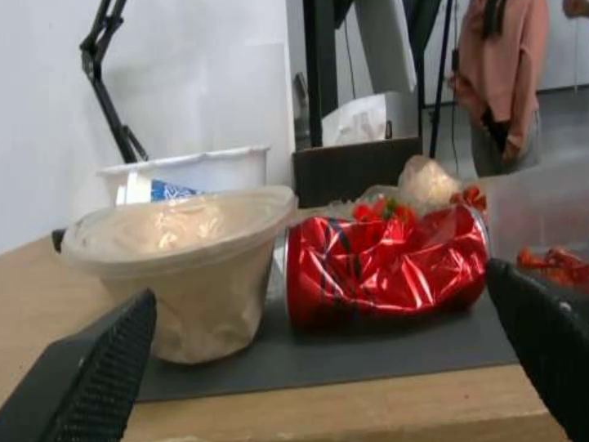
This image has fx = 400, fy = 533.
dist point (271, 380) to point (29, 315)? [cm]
Taking depth into account, point (271, 380) and point (29, 315) are 27.0 cm apart.
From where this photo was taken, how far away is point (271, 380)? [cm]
In camera coordinates, point (271, 380) has a depth of 21.0 cm.
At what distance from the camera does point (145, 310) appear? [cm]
In this image, the depth of point (145, 310) is roughly 10.9 cm.
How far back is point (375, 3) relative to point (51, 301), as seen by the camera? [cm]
Along the optical axis, point (375, 3) lies beyond point (51, 301) by 95.8 cm.
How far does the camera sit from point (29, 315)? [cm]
The estimated depth of point (29, 315) from the camera is 35.4 cm.
